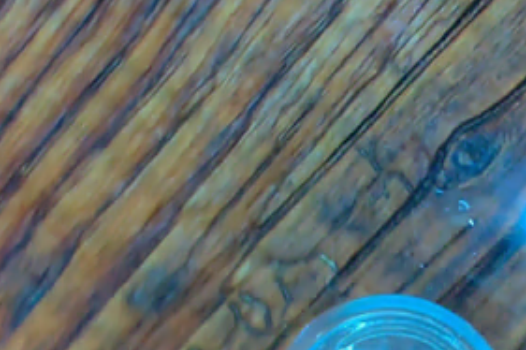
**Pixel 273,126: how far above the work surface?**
0.0 inches

